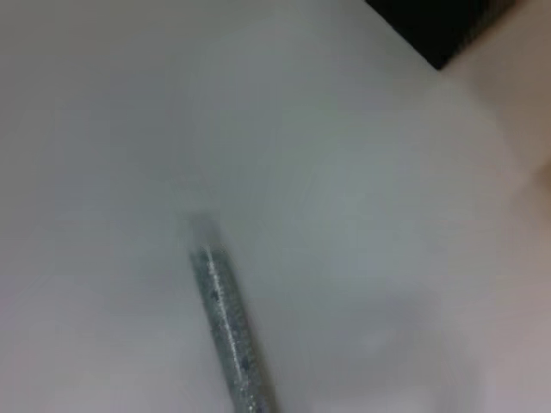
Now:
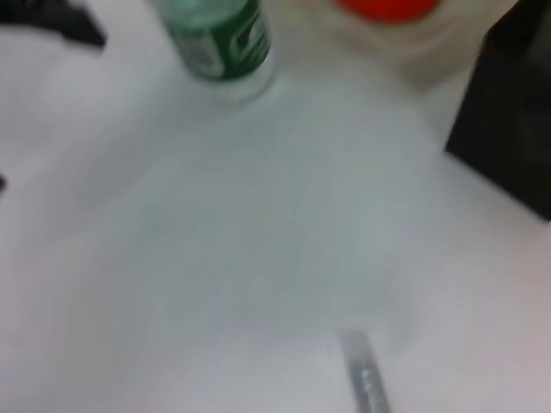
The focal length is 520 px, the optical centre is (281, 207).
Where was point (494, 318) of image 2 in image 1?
[389, 189]
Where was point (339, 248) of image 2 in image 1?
[195, 95]
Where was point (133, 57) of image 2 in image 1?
out of view
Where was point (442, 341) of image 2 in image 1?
[324, 217]
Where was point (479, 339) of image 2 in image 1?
[370, 214]
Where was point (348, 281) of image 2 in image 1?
[205, 140]
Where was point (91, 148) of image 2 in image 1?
out of view
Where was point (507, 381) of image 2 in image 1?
[400, 265]
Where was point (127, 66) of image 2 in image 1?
out of view
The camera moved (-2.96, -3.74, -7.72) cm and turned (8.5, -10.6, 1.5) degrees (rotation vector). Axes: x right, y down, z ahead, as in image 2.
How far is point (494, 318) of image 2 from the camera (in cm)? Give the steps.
Same point in image 1: (389, 189)
Lens distortion: small
Without the rotation = (389, 189) rotated by (-8.5, 10.6, -1.5) degrees = (496, 264)
Disparity in y = 264 − 318 = -54 px
Pixels from centre = 264 − 207 = 57 px
Depth = (focal length × move down − pixels from centre × move ahead) / disparity = (520 × (-3.74) − 57 × (-7.72)) / (-54) = (-1944.8 − (-440.04)) / (-54) = -1504.76 / (-54) = 27.9 cm
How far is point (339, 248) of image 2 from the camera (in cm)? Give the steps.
Same point in image 1: (195, 95)
Lens distortion: small
Without the rotation = (195, 95) rotated by (-8.5, 10.6, -1.5) degrees = (291, 176)
Disparity in y = 176 − 248 = -72 px
Pixels from centre = 176 − 207 = -31 px
Depth = (focal length × move down − pixels from centre × move ahead) / disparity = (520 × (-3.74) − (-31) × (-7.72)) / (-72) = (-1944.8 − 239.32) / (-72) = -2184.12 / (-72) = 30.3 cm
